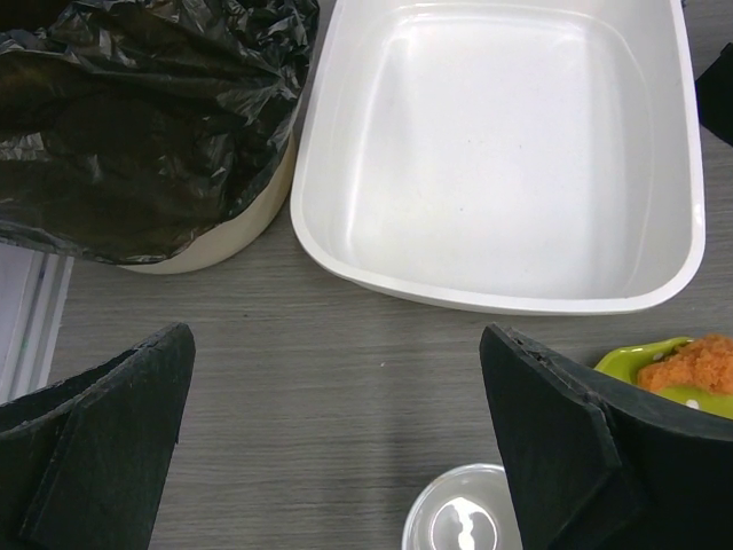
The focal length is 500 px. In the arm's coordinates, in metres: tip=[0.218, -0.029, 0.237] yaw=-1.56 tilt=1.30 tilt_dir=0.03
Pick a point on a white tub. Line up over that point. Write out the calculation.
White tub: at (501, 195)
Spot straight below the gripper: (374, 432)
Error right in the image ≈ 0.113 m
Error up in the image ≈ 0.193 m
Image right, in the arm's axes = (cos(yaw), sin(yaw)) = (cos(-1.56), sin(-1.56)) = (0.011, -1.000)
Image up, in the arm's axes = (-sin(yaw), cos(yaw)) = (1.000, 0.011)
Move = error right × image right + error up × image up = 0.113 × (0.011, -1.000) + 0.193 × (1.000, 0.011) = (0.194, -0.111) m
New position = tip + move = (0.218, -0.029) + (0.194, -0.111) = (0.412, -0.140) m
Length of the move = √(0.194² + (-0.111)²) = 0.224 m
Already lined up (within 0.02 m)? 0.224 ≥ 0.02, so no
